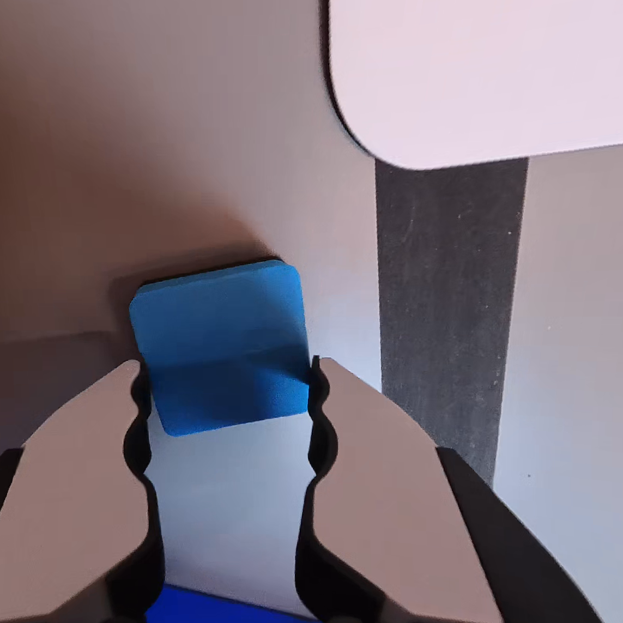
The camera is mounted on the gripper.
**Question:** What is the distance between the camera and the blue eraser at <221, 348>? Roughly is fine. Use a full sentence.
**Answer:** As far as I can tell, the blue eraser at <221, 348> is 128 mm from the camera.

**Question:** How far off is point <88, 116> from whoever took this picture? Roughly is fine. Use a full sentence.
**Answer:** The distance between the lens and point <88, 116> is 123 mm.

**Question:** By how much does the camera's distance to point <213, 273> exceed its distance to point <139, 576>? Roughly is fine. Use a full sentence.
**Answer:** The extra depth of point <213, 273> over point <139, 576> is 67 mm.

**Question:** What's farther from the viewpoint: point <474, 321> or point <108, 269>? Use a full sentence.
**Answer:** Checking point <474, 321> against point <108, 269>, the farther from the camera turns out to be point <474, 321>.

